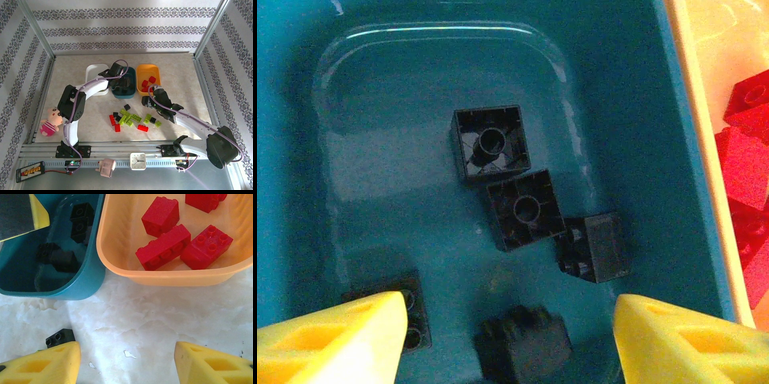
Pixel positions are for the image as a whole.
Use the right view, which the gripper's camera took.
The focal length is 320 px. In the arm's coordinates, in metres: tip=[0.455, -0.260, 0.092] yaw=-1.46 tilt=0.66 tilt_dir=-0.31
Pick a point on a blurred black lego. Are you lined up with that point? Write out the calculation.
Blurred black lego: pixel (521, 346)
Spot straight below the gripper: (468, 281)
Offset right in the image ≈ 0.015 m
Offset up in the image ≈ -0.021 m
Image right, in the arm's axes = (cos(yaw), sin(yaw)) = (cos(-1.46), sin(-1.46)) = (0.111, -0.994)
Image up, in the arm's axes = (-sin(yaw), cos(yaw)) = (0.994, 0.111)
Move = offset right × image right + offset up × image up = 0.015 × (0.111, -0.994) + (-0.021) × (0.994, 0.111) = (-0.019, -0.017) m
Goal = tip + move = (0.455, -0.260) + (-0.019, -0.017) = (0.436, -0.277) m
Length of the move = √((-0.019)² + (-0.017)²) = 0.025 m
Lined up (within 0.02 m)? 0.025 ≥ 0.02, so no
